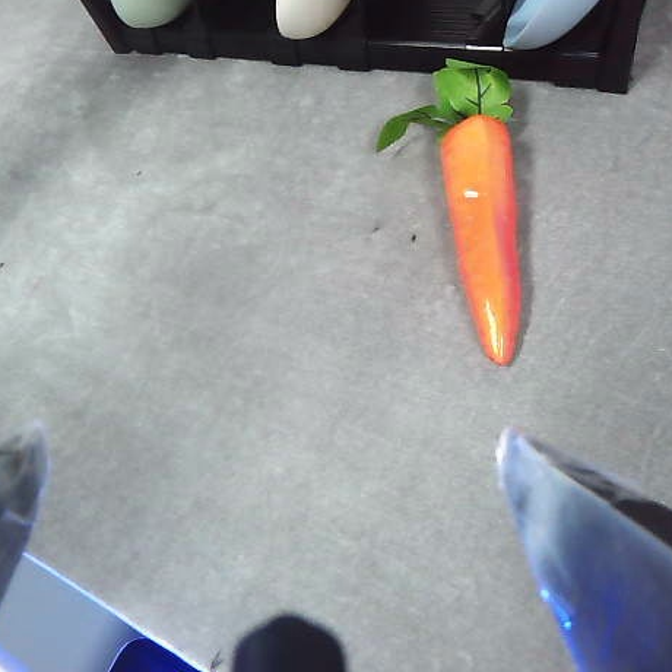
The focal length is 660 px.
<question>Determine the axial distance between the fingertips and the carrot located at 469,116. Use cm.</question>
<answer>roughly 28.2 cm</answer>
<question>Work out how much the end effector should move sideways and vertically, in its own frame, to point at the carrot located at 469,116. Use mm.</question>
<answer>right: 111 mm; up: 44 mm</answer>
